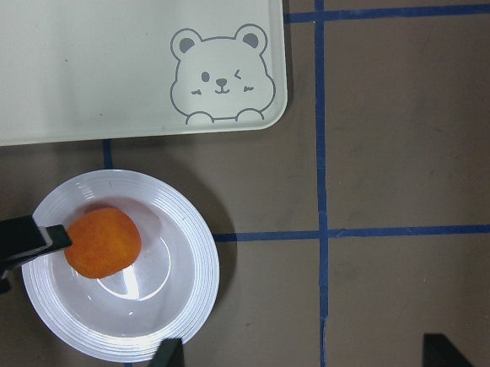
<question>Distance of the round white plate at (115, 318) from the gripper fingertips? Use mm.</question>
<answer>Around 375 millimetres.</answer>
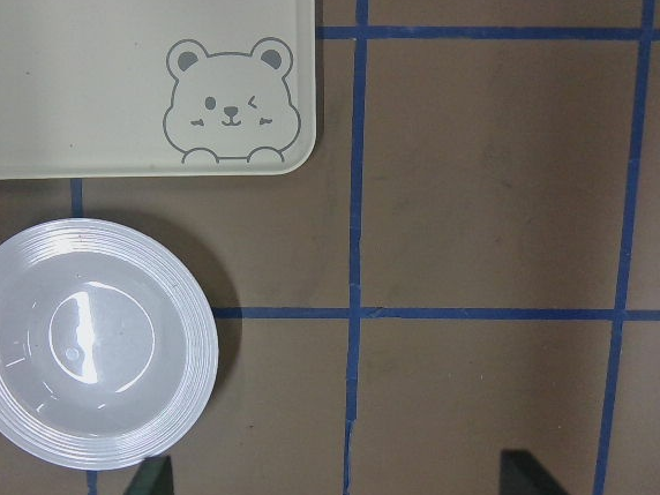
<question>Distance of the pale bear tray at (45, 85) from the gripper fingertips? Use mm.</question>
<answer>Around 422 millimetres.</answer>
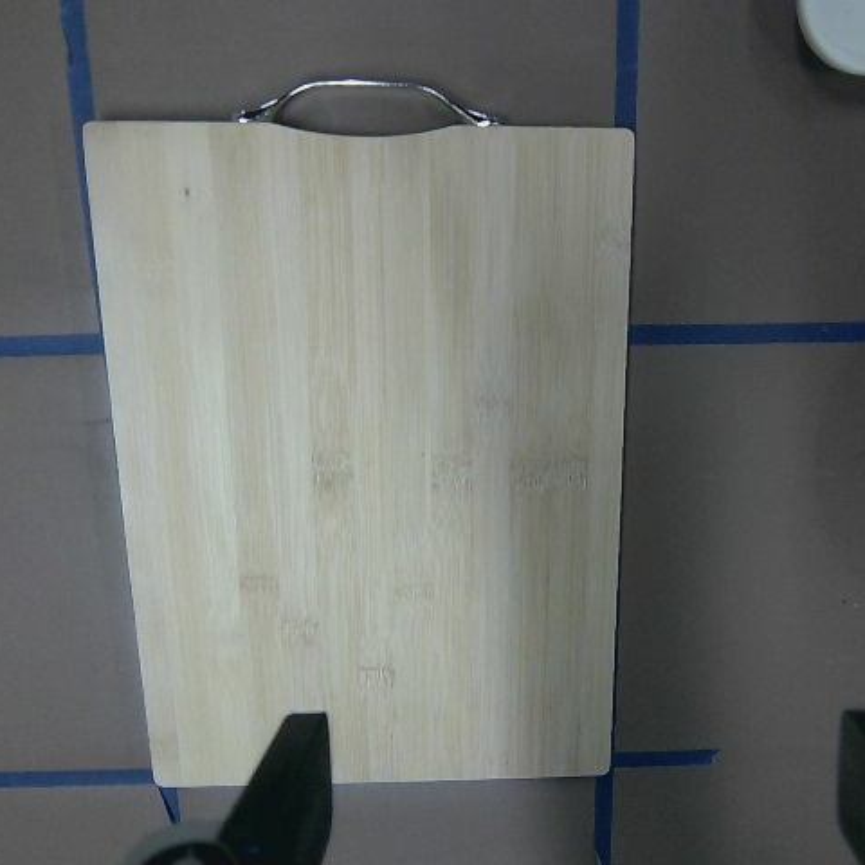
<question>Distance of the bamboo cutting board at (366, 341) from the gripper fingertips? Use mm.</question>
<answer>Around 258 millimetres.</answer>
